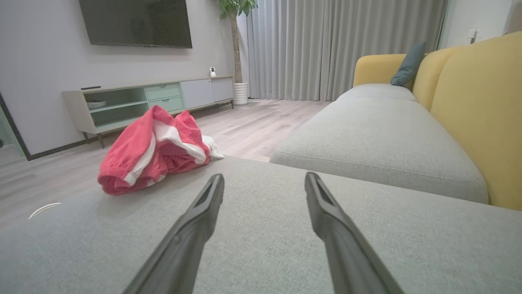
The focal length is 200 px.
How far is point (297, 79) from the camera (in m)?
3.73
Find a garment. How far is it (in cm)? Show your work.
Location: (152, 155)
Edges: (140, 117), (164, 178)
Span in pixels = √((164 − 140)² + (178 − 117)²) = 66 px
True span ≈ 12.5 cm
Depth = focal length × true span / span in pixels = 200 × 12.5 / 66 = 37.9 cm
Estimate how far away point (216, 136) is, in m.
1.95
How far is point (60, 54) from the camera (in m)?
1.65
